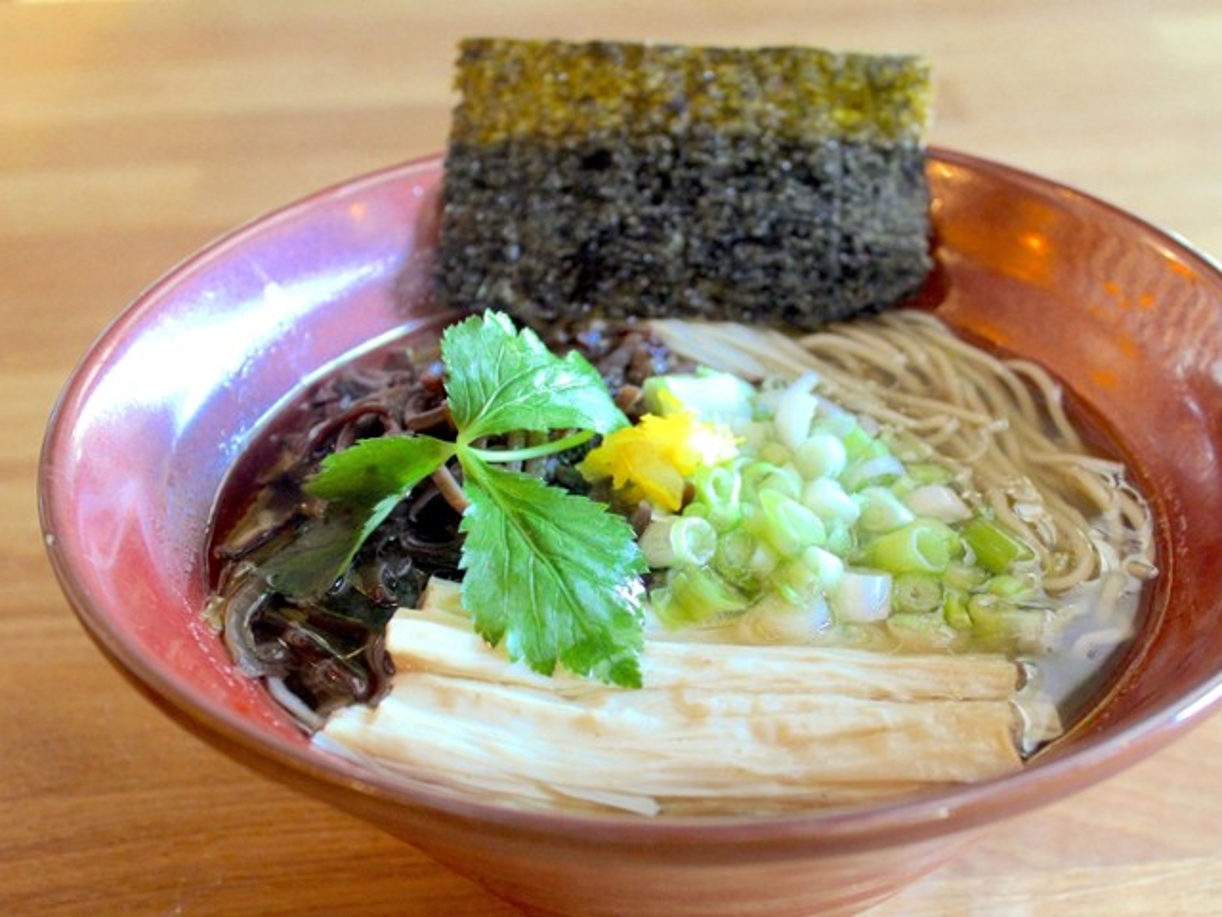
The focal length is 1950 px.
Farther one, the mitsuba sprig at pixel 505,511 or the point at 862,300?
The point at 862,300.
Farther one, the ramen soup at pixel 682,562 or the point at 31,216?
The point at 31,216.
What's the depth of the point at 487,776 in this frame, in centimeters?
About 28.6 cm.
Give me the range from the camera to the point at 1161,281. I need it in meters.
About 0.341 m.
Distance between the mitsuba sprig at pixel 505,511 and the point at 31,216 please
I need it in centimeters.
About 22.3 cm.
